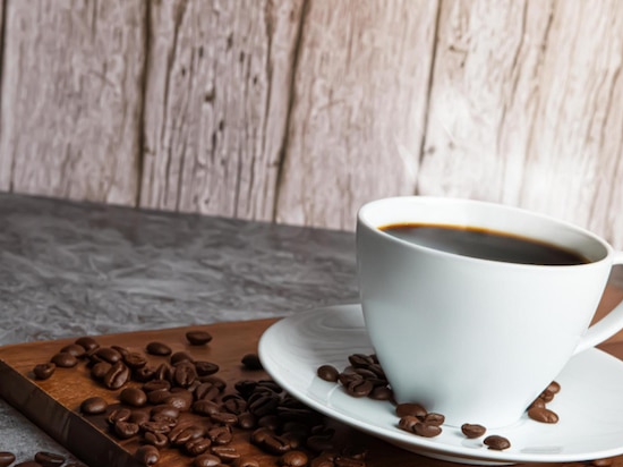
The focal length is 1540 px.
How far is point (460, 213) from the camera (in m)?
0.614
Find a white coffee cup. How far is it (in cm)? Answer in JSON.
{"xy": [481, 307], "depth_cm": 53.6}
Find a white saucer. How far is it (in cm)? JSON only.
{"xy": [581, 400], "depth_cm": 58.5}
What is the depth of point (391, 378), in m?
0.571
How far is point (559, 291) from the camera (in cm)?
53.9
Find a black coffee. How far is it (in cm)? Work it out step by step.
Position in the image: (484, 244)
Opposite edges: (380, 228), (588, 262)
Apparent span = √((588 - 380)² + (262 - 228)²) = 211 px
Physical span ≈ 8.3 cm
Depth = focal length · physical span / apparent span = 1540 · 8.3 / 211 = 60.6 cm
